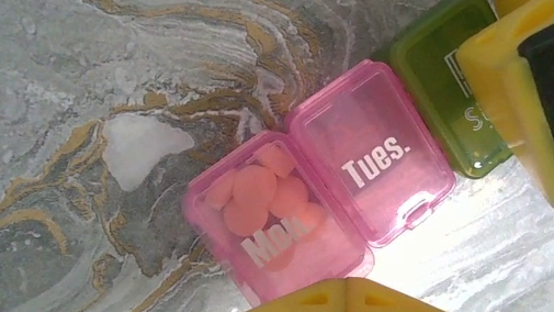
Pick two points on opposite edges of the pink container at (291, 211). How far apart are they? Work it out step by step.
True size ≈ 5.7 cm
Edges: (225, 264), (424, 125)
Size in pixels = √((424 - 225)² + (264 - 125)²) = 243 px
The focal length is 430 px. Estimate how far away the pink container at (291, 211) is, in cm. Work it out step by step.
Depth = focal length · true size / size in pixels = 430 · 5.7 / 243 = 10.1 cm
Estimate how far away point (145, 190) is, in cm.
11.1
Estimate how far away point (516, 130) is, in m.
0.078
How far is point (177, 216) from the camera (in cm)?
11.4
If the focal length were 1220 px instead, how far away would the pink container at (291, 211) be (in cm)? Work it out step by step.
Depth = focal length · true size / size in pixels = 1220 · 5.7 / 243 = 28.6 cm
